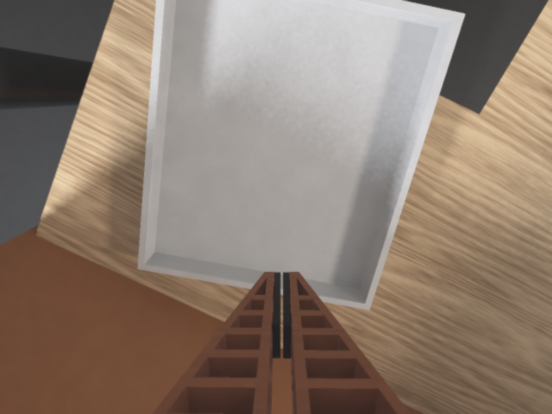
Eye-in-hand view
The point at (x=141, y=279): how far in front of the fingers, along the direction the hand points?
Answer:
The point at (x=141, y=279): 0.275 m.
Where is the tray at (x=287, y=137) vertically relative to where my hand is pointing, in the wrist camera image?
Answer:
It's 0.026 m up.
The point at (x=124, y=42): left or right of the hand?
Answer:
Looks like left.
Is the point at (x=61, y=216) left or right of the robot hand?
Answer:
It's left for the point at (x=61, y=216).
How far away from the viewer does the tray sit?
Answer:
0.381 m or so.
